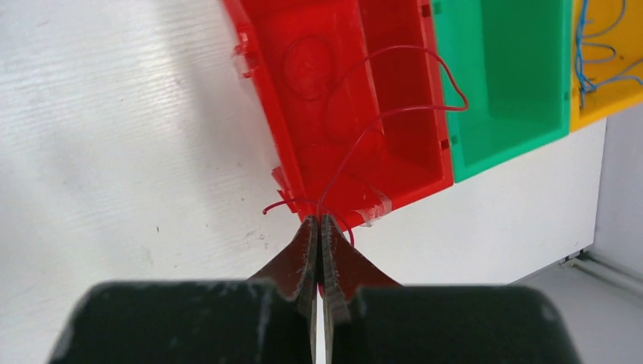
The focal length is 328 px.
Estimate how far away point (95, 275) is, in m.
0.259
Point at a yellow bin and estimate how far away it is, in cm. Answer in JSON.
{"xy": [607, 102], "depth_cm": 29.0}
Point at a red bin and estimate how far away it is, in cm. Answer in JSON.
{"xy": [326, 75], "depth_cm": 27.2}
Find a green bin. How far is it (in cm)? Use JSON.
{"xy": [515, 75], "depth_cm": 29.5}
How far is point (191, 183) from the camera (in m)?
0.263
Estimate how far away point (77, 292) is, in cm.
25.8
